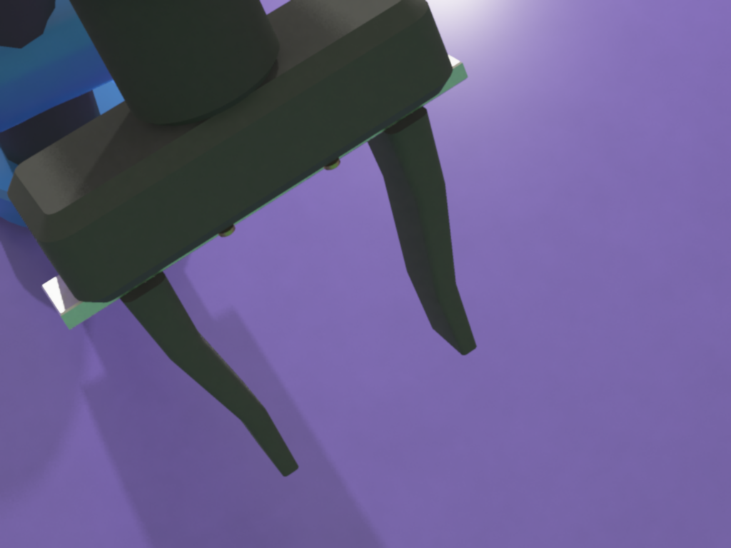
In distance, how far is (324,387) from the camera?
865 millimetres

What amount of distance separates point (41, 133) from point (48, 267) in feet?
0.289

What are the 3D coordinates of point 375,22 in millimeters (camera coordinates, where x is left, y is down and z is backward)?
(-3, -66, -379)

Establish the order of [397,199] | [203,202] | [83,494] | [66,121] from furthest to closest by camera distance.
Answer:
[66,121]
[83,494]
[397,199]
[203,202]

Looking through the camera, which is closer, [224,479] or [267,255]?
[224,479]

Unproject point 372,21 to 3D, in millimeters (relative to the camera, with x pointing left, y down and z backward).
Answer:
(-2, -66, -379)

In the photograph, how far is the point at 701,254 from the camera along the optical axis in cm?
90.4

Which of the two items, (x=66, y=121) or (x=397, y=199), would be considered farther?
(x=66, y=121)

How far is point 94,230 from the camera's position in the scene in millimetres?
362

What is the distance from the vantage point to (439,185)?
1.372 ft

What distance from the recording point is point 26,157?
910 mm

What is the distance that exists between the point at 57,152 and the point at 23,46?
466 millimetres

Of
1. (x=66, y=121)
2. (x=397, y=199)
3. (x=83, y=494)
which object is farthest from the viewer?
(x=66, y=121)

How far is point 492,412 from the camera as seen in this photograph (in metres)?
0.851

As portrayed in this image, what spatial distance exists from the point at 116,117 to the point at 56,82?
47.6cm

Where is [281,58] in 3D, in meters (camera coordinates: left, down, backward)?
(0.022, -0.057, -0.381)

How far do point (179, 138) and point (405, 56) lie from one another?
64 mm

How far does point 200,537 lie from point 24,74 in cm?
28.4

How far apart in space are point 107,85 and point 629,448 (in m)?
0.413

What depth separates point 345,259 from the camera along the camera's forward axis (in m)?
0.914

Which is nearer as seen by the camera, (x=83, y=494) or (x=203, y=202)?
(x=203, y=202)

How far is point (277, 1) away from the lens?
1.038 metres

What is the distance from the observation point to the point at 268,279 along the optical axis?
2.982 ft
